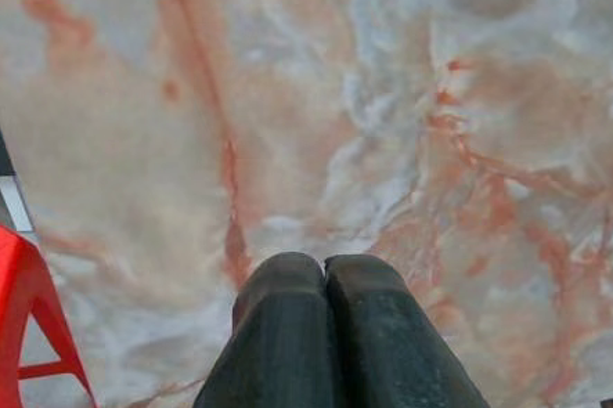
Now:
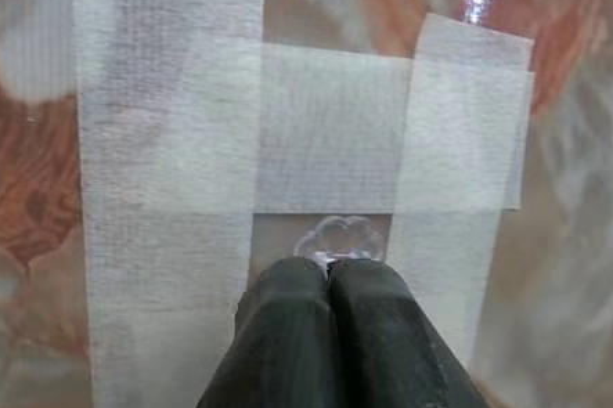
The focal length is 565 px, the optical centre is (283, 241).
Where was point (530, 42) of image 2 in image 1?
out of view
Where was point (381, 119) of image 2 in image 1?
out of view
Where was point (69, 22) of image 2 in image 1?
out of view
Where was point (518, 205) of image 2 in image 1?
out of view
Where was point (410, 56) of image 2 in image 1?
out of view
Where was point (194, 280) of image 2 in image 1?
out of view
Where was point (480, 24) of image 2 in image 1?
out of view
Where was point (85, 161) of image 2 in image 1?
out of view
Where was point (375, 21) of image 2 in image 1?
out of view
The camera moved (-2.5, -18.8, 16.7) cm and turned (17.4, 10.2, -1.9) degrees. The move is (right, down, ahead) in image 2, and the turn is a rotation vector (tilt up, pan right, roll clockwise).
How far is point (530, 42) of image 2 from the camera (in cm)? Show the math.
In image 1: out of view, so can't triangulate
Depth ≈ 12.7 cm
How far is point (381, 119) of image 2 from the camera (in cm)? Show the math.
In image 1: out of view, so can't triangulate
Depth ≈ 12.0 cm
